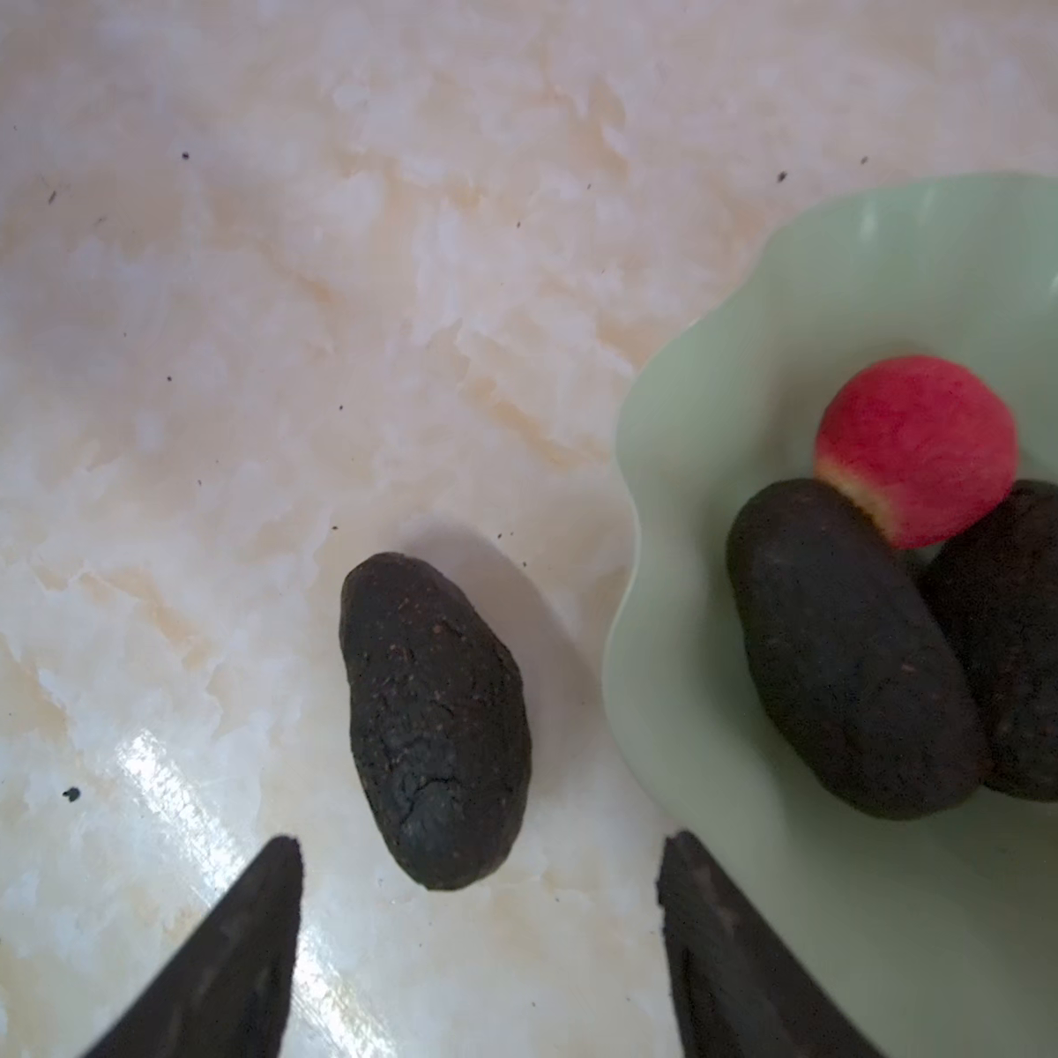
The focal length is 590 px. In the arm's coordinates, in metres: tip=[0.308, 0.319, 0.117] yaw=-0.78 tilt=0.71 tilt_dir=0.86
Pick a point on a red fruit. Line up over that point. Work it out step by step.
Red fruit: pixel (915, 450)
Going straight down, the gripper lands at: (486, 797)
Error right in the picture ≈ 0.121 m
Error up in the picture ≈ 0.086 m
Picture right, in the arm's axes = (cos(yaw), sin(yaw)) = (cos(-0.78), sin(-0.78)) = (0.711, -0.703)
Picture up, in the arm's axes = (-sin(yaw), cos(yaw)) = (0.703, 0.711)
Move = error right × picture right + error up × picture up = 0.121 × (0.711, -0.703) + 0.086 × (0.703, 0.711) = (0.146, -0.024) m
New position = tip + move = (0.308, 0.319) + (0.146, -0.024) = (0.454, 0.295) m
Length of the move = √(0.146² + (-0.024)²) = 0.148 m
Lined up to begin with (within 0.02 m)? 0.148 ≥ 0.02, so no
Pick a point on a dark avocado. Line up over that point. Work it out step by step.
Dark avocado: pixel (439, 729)
Going straight down, the gripper lands at: (486, 797)
Error right in the picture ≈ -0.012 m
Error up in the picture ≈ 0.016 m
Picture right, in the arm's axes = (cos(yaw), sin(yaw)) = (cos(-0.78), sin(-0.78)) = (0.711, -0.703)
Picture up, in the arm's axes = (-sin(yaw), cos(yaw)) = (0.703, 0.711)
Move = error right × picture right + error up × picture up = -0.012 × (0.711, -0.703) + 0.016 × (0.703, 0.711) = (0.003, 0.020) m
New position = tip + move = (0.308, 0.319) + (0.003, 0.020) = (0.311, 0.339) m
Length of the move = √(0.003² + 0.020²) = 0.02022 m
Lined up to begin with (within 0.02 m)? 0.02022 ≥ 0.02, so no
